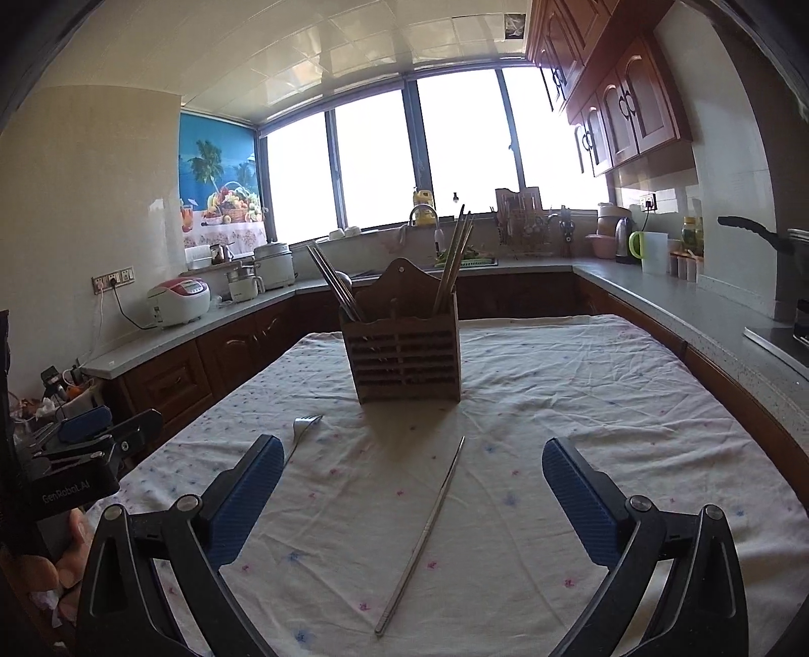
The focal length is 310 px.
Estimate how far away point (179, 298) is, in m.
1.077
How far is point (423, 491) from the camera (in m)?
0.255
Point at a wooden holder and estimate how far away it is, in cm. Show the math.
Pixel: (405, 354)
Endpoints: (395, 260), (403, 398)
Size in the image = √((403 - 395)² + (398 - 260)²) = 138 px
Actual size ≈ 18.9 cm
Depth = focal length × actual size / size in the image = 310 × 18.9 / 138 = 42.5 cm
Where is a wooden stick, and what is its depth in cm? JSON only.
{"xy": [422, 539], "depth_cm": 20.2}
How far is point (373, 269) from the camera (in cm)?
199.1
